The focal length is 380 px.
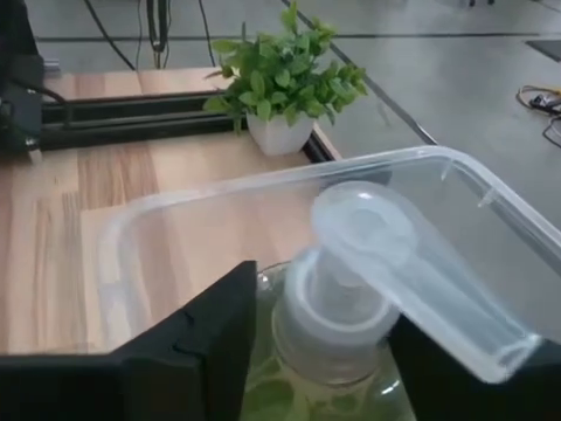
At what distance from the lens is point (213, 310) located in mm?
74

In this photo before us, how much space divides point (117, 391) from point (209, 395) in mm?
30

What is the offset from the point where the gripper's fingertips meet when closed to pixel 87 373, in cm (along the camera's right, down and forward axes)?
(-2.9, -0.3, -7.4)

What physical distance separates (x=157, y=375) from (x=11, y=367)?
0.014 metres

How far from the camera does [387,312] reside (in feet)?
0.301

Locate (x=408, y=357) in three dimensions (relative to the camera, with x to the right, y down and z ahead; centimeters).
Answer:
(2.9, 3.4, 8.6)

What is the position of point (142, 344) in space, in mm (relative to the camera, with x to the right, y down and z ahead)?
(-22, 22, 61)

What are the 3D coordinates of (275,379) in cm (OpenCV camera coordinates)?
(-0.1, 4.7, 10.5)

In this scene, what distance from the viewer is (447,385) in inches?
2.78

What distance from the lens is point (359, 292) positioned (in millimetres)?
91

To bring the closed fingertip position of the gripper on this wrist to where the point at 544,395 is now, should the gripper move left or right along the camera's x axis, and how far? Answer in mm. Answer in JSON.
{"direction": "right", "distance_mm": 23}

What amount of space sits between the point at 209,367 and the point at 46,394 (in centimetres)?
2.9

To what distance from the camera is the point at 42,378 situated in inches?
1.39

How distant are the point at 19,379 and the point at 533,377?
61 millimetres

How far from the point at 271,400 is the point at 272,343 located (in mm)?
16

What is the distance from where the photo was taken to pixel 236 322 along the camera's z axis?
0.078 m

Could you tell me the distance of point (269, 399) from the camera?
105mm

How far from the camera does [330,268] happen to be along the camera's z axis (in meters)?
0.092

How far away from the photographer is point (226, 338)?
0.070m
